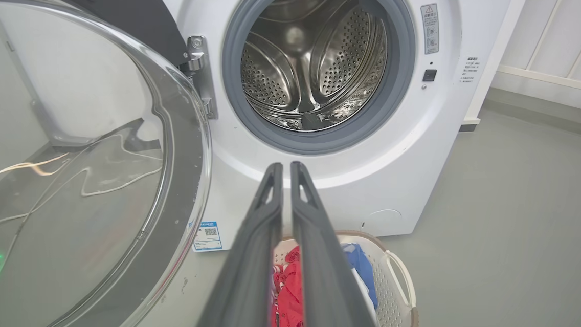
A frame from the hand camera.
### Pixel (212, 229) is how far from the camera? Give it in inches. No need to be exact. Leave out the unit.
24

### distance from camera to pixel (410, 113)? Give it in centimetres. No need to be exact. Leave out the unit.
50

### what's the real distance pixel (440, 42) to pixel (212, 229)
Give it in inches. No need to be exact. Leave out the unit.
24

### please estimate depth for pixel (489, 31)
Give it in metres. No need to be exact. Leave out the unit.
0.39

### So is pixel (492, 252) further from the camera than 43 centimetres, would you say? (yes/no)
yes

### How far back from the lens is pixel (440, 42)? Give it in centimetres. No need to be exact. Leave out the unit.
42

